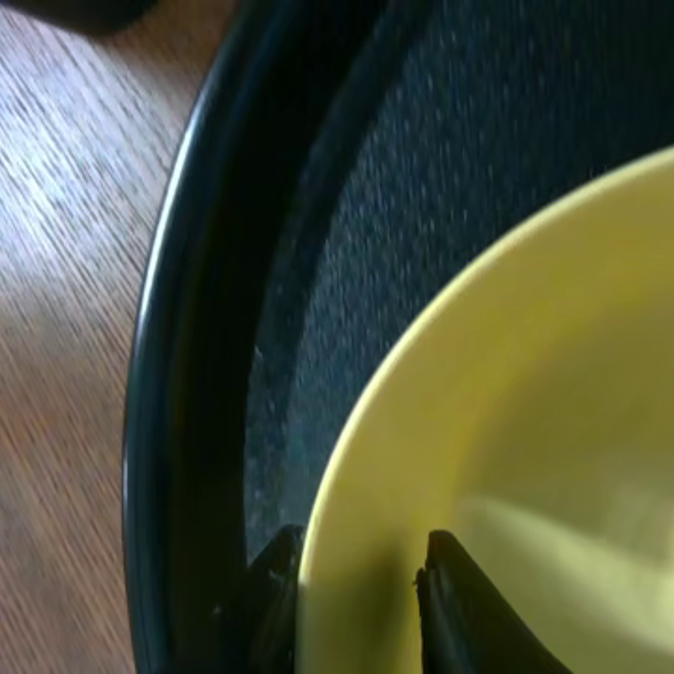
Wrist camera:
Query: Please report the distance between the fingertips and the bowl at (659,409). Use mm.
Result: 55 millimeters
